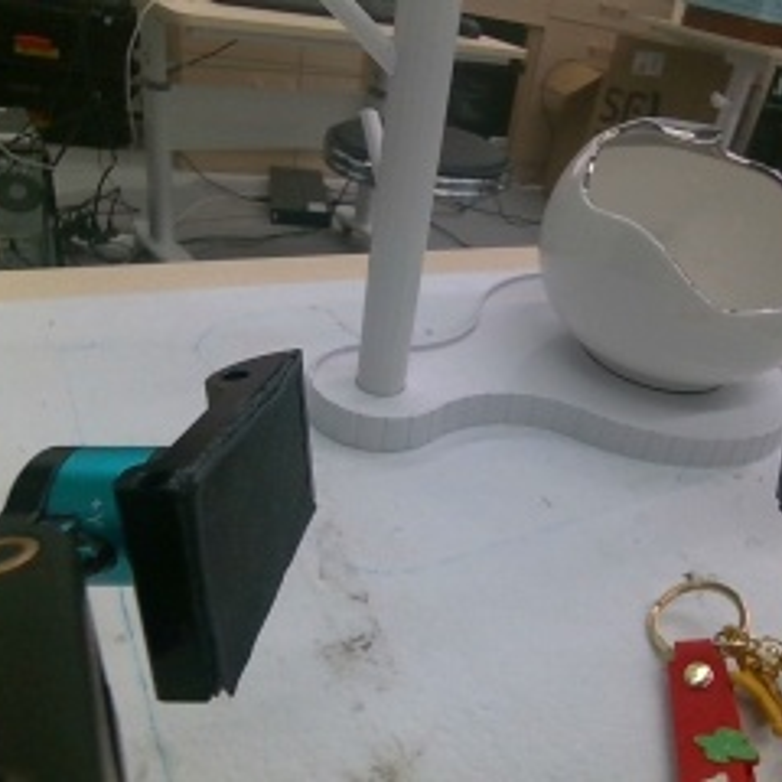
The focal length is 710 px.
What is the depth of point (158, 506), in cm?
6.8
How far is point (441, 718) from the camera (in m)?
0.184
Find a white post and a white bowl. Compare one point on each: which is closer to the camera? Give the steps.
White post: at (402, 171), depth ≈ 24.1 cm
White bowl: at (630, 281), depth ≈ 28.6 cm
Compare the depths: 24.1 < 28.6
Closer: white post
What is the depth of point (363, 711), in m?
0.182
